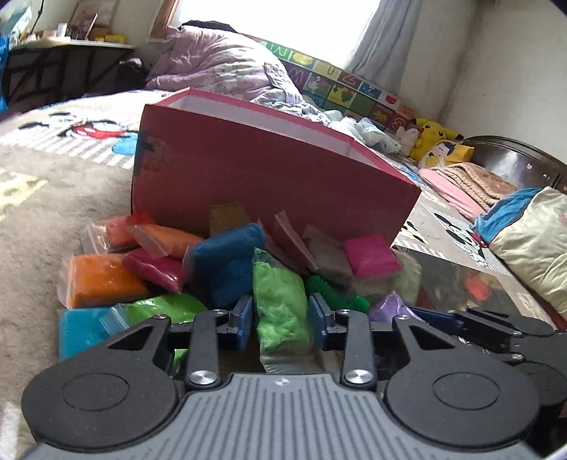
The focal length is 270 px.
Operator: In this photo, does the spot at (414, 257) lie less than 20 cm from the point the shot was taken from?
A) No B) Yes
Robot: A
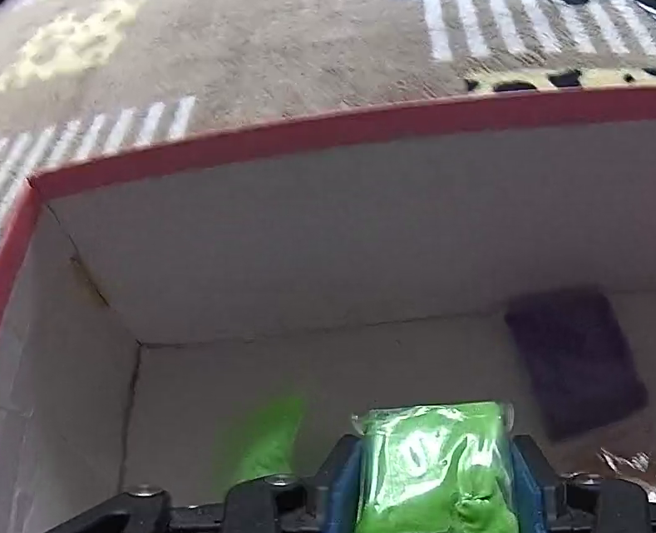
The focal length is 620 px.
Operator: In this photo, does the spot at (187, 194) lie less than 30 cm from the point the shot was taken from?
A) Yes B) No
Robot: A
